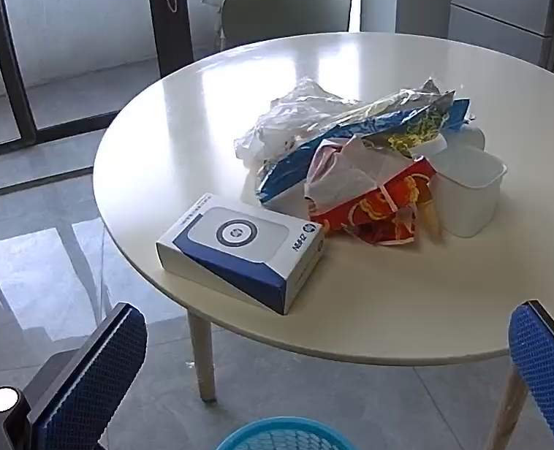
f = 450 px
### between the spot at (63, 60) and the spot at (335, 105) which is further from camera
spot at (63, 60)

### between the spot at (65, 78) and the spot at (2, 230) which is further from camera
spot at (65, 78)

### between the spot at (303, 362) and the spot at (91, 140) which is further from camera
spot at (91, 140)

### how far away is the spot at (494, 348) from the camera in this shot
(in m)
0.29

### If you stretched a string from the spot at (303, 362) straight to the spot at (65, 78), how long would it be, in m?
2.01

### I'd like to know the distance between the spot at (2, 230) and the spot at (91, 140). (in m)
0.71

